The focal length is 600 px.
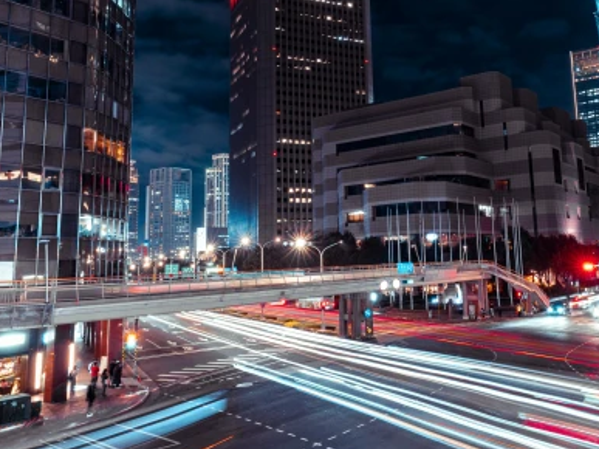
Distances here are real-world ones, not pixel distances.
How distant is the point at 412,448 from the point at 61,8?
140 feet

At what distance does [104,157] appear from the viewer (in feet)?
175

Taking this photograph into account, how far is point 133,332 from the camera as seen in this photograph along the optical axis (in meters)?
61.5

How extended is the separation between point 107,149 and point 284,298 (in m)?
21.6

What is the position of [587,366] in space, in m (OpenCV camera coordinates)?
(19.84, 9.72, 39.92)

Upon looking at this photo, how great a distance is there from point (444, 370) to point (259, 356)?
1655cm

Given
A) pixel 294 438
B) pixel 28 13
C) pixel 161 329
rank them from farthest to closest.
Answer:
1. pixel 161 329
2. pixel 28 13
3. pixel 294 438

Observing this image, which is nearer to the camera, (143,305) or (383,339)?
(143,305)

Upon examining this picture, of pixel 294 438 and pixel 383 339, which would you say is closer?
pixel 294 438

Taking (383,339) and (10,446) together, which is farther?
(383,339)

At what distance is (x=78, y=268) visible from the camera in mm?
50113

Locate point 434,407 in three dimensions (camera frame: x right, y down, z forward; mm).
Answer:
(7041, 9269, 31137)

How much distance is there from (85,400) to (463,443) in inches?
947

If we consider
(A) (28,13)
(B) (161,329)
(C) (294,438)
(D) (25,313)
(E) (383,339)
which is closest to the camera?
(C) (294,438)

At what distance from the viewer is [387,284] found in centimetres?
5561

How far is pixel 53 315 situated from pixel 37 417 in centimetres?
573

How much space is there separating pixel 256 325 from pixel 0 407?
41.0 metres

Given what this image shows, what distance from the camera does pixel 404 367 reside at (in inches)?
1661

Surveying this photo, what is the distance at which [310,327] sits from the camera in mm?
68610

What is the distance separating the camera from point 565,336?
53.9 meters

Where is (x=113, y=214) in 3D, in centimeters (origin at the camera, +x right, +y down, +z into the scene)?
(-1572, -118, 5548)

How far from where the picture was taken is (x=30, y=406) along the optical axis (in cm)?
3517

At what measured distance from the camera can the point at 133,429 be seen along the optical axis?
32.3m
